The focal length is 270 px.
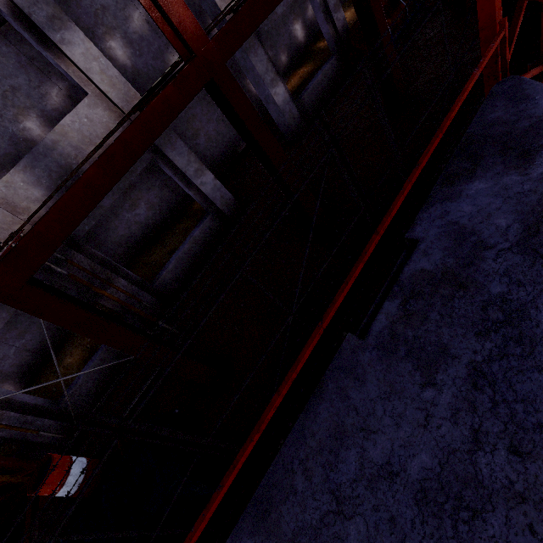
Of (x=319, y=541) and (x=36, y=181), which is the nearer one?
(x=319, y=541)

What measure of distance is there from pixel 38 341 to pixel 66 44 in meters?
9.52

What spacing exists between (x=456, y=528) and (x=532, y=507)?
30 centimetres

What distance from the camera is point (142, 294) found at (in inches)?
309

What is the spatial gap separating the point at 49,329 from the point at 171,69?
402 inches

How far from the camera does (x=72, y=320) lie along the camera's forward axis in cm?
360

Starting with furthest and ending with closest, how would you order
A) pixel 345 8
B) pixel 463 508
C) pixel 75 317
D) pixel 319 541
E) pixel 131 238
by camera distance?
1. pixel 345 8
2. pixel 131 238
3. pixel 75 317
4. pixel 319 541
5. pixel 463 508

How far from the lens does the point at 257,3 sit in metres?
4.13

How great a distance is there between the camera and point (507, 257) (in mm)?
1594

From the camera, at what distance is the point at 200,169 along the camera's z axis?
26.4ft

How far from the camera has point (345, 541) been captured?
1312 mm

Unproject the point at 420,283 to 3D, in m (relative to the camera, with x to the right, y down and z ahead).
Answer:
(0.99, 0.08, 1.81)

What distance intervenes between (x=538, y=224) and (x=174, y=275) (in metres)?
8.25

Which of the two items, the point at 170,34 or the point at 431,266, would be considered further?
the point at 170,34

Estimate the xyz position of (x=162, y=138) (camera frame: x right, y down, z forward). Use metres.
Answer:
(-2.91, -3.54, 7.24)

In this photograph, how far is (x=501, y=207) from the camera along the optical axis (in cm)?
178

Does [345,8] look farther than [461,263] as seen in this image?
Yes

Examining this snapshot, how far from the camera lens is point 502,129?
83.4 inches

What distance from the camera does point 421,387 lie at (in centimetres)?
148

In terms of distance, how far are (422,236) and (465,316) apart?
2.27 ft

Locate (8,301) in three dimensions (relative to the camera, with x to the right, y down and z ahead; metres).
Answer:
(-3.07, 0.35, 3.17)

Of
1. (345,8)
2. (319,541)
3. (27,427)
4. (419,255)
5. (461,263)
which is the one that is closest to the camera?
(319,541)

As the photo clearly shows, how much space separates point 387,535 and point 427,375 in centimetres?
76
